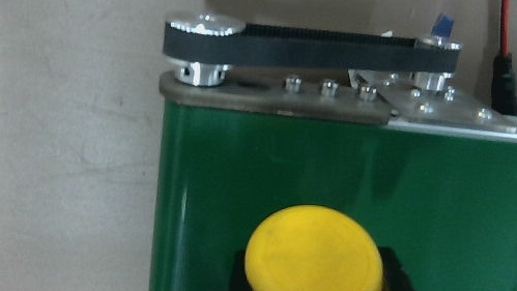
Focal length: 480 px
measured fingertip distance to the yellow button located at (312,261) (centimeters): 2.7
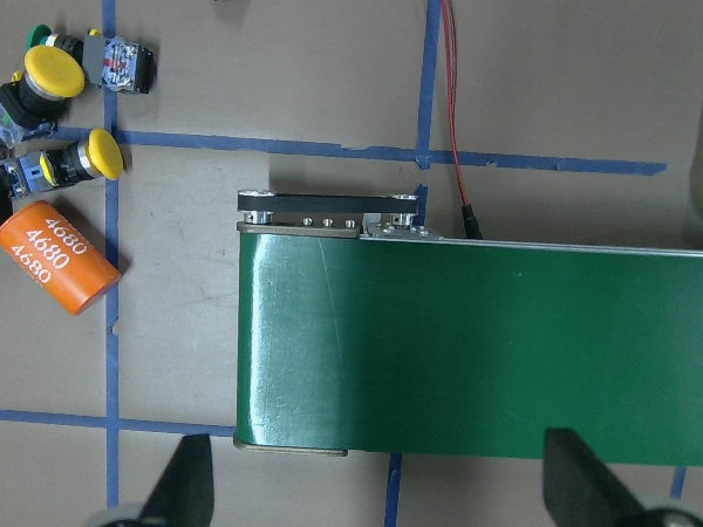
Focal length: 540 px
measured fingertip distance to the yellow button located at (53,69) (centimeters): 33.2
